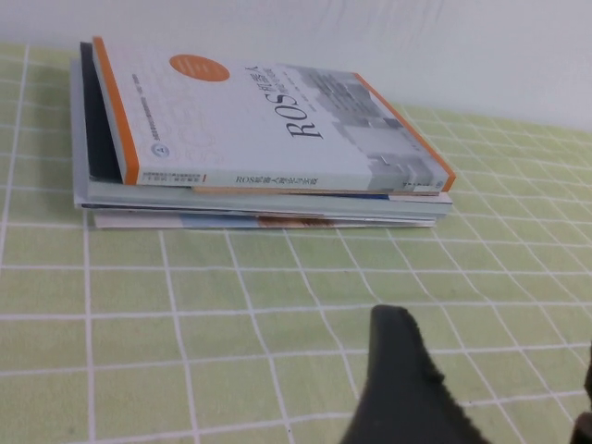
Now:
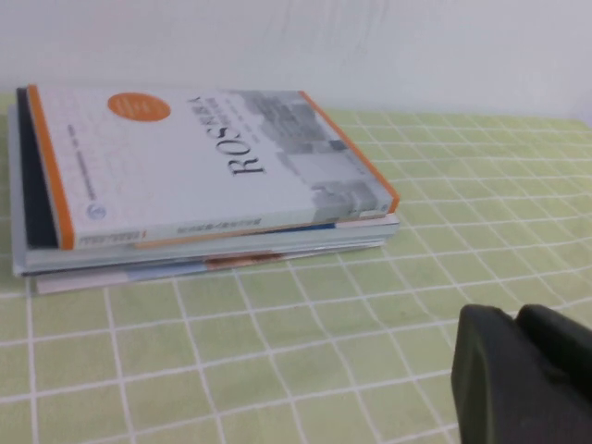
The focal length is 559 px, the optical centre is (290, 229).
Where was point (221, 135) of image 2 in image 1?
[279, 101]
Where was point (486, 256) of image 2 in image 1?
[536, 249]
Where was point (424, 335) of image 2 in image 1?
[475, 311]
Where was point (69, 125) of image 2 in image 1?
[134, 74]
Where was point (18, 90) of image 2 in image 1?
[82, 44]
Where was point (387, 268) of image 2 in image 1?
[436, 248]
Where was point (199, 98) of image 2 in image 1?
[257, 67]
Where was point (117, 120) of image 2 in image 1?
[180, 76]
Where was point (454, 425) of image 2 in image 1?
[507, 400]
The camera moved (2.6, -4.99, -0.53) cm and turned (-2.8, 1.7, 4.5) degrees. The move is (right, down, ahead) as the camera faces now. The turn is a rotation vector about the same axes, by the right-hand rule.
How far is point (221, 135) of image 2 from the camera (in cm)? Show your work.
Same point in image 1: (279, 101)
Lens distortion: small
With the camera's turn undone = (279, 101) rotated by (2.8, -1.7, -4.5) degrees = (251, 74)
Disparity in y = 74 - 135 = -61 px
Pixels from centre = 74 - 229 = -155 px
Depth = (focal length * move down - pixels from centre * move ahead) / disparity = (559 * (-4.99) - (-155) * (-0.53)) / (-61) = (-2789.41 - 82.15) / (-61) = -2871.56 / (-61) = 47.1 cm
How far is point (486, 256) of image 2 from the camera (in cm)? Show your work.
Same point in image 1: (536, 249)
Lens distortion: small
With the camera's turn undone = (536, 249) rotated by (2.8, -1.7, -4.5) degrees = (516, 203)
Disparity in y = 203 - 256 = -53 px
Pixels from centre = 203 - 229 = -26 px
Depth = (focal length * move down - pixels from centre * move ahead) / disparity = (559 * (-4.99) - (-26) * (-0.53)) / (-53) = (-2789.41 - 13.78) / (-53) = -2803.19 / (-53) = 52.9 cm
